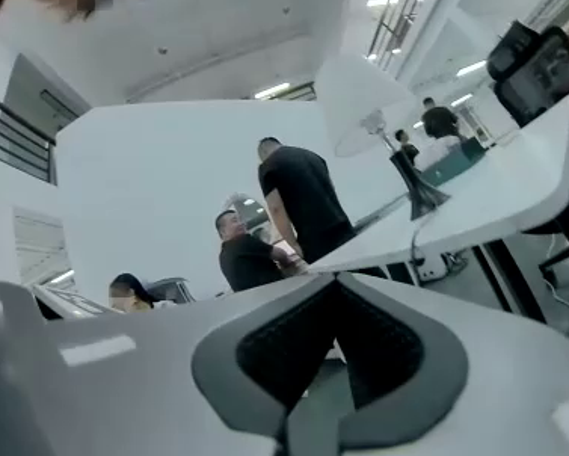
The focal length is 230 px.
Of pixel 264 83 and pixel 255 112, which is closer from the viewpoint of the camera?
pixel 255 112

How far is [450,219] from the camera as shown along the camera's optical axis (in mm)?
236

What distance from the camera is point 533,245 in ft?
3.075

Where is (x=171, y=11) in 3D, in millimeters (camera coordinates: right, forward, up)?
(-2403, 2953, 3691)

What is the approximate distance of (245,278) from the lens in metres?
1.359

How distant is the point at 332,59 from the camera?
0.360 metres

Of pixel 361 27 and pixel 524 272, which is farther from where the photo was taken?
pixel 361 27

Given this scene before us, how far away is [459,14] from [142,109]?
4271 mm

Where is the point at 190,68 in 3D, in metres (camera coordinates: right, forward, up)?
(-2.424, 4.530, 3.528)

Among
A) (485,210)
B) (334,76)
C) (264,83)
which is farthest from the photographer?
(264,83)

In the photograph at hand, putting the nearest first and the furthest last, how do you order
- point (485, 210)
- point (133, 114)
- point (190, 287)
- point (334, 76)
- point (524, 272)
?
point (485, 210), point (334, 76), point (524, 272), point (190, 287), point (133, 114)

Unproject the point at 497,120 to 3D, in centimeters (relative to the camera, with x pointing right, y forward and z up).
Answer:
(56.6, 39.2, 26.0)

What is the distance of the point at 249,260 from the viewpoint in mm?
1366

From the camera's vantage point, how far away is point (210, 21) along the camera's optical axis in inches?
135.13

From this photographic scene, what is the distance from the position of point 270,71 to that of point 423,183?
19.985 feet

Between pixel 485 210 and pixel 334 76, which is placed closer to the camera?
pixel 485 210

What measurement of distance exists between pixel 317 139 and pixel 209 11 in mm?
3742

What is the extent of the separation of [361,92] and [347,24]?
5619 millimetres

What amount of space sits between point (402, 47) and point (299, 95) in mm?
2228

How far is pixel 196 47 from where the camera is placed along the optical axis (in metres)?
3.986

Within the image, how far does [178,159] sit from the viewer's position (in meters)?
2.351

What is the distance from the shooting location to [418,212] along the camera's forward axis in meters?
0.374

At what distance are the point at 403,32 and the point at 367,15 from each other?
1.303 meters
